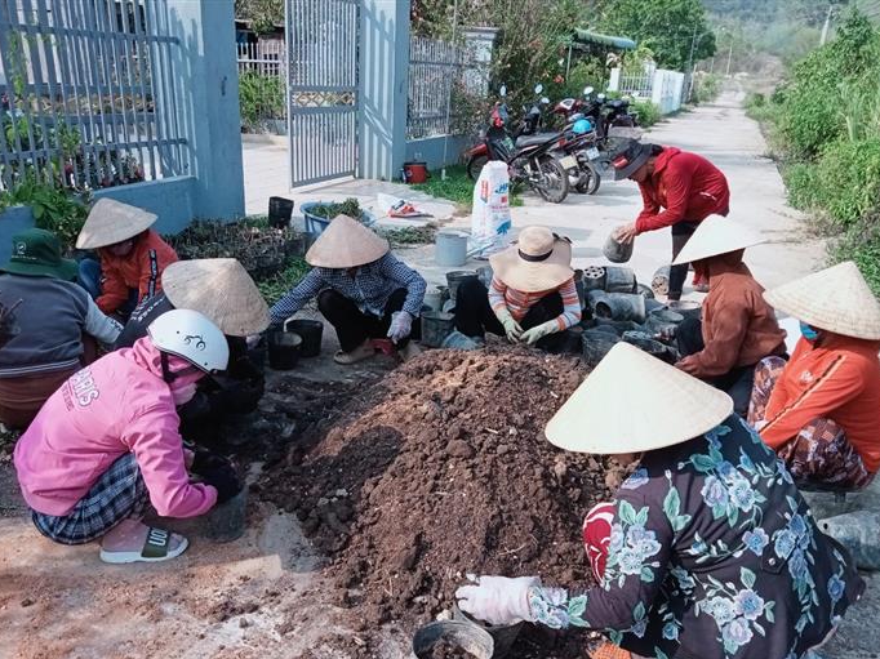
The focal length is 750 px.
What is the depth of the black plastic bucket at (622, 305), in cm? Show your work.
Endpoints: (593, 305), (646, 309)
True size ≈ 37.5 cm
Apparent size = √((646 − 593)² + (309 − 305)²) = 53 px
Distance = focal length × true size ÷ apparent size = 750 × 37.5 ÷ 53 = 530.7 cm
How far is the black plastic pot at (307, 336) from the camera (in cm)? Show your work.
Endpoints: (304, 318), (304, 358)
True size ≈ 26.5 cm
Apparent size = 358 − 318 = 40 px
Distance = focal length × true size ÷ apparent size = 750 × 26.5 ÷ 40 = 496.9 cm
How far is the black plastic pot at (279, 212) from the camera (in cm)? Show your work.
Endpoints: (280, 196), (280, 229)
True size ≈ 32.1 cm
Apparent size = 229 − 196 = 33 px
Distance = focal length × true size ÷ apparent size = 750 × 32.1 ÷ 33 = 729.5 cm
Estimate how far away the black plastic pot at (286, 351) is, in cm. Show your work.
Endpoints: (284, 331), (284, 370)
True size ≈ 24.7 cm
Apparent size = 370 − 331 = 39 px
Distance = focal length × true size ÷ apparent size = 750 × 24.7 ÷ 39 = 475.0 cm
